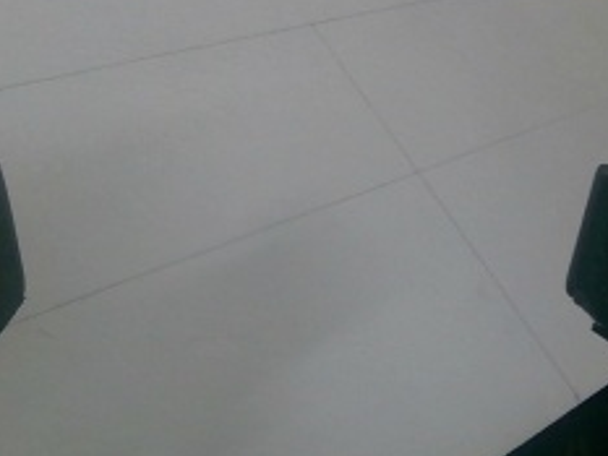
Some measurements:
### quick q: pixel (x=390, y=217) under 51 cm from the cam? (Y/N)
Y

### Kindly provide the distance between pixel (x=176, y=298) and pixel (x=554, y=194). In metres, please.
approx 0.178 m

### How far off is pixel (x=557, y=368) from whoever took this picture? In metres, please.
0.219 m from the camera.

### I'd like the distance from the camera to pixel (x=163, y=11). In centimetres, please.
Pixel (x=163, y=11) sits about 25.4 cm away.

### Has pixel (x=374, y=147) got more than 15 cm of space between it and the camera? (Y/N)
Y

